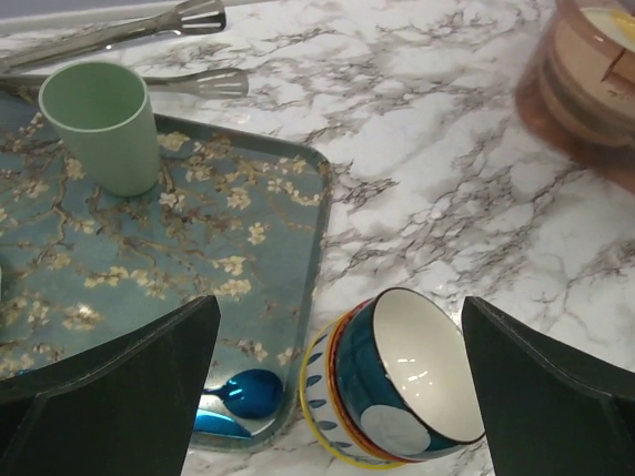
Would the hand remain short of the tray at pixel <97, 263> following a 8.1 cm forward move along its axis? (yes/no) yes
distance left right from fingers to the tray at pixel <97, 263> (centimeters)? Best guess: 22.8 cm to the left.
